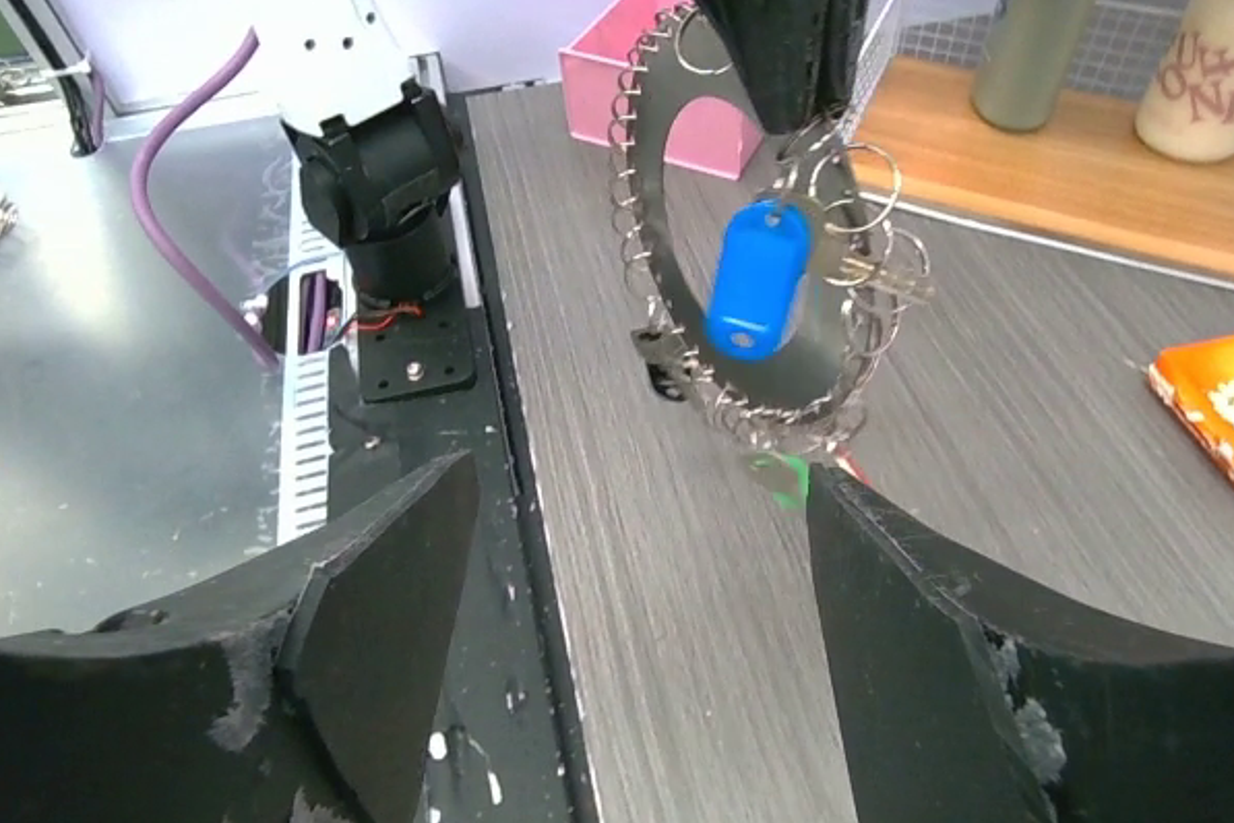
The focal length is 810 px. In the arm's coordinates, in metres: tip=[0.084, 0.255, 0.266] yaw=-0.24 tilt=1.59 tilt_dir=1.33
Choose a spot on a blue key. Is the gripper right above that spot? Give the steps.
Blue key: at (765, 240)
Where the gripper would land: (669, 818)
Error right in the image ≈ 0.031 m
Error up in the image ≈ 0.076 m
Image right, in the arm's axes = (cos(yaw), sin(yaw)) = (cos(-0.24), sin(-0.24)) = (0.971, -0.238)
Image up, in the arm's axes = (-sin(yaw), cos(yaw)) = (0.238, 0.971)
Move = error right * image right + error up * image up = 0.031 * (0.971, -0.238) + 0.076 * (0.238, 0.971) = (0.048, 0.066) m
Target = tip + move = (0.084, 0.255) + (0.048, 0.066) = (0.132, 0.321) m
Length of the move = sqrt(0.048^2 + 0.066^2) = 0.082 m
Lined up (within 0.02 m)? 0.082 >= 0.02, so no
